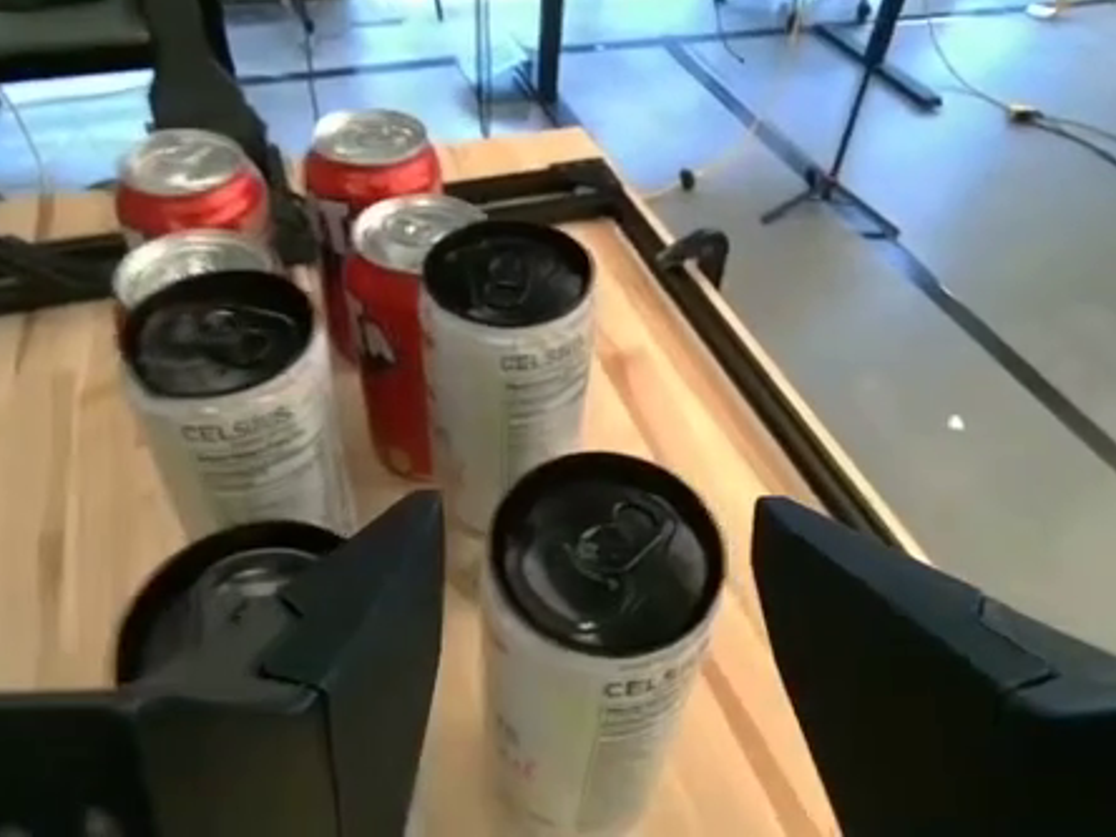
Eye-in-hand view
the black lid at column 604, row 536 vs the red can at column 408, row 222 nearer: the black lid
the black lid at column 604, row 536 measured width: 5cm
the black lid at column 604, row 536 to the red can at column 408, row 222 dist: 19cm
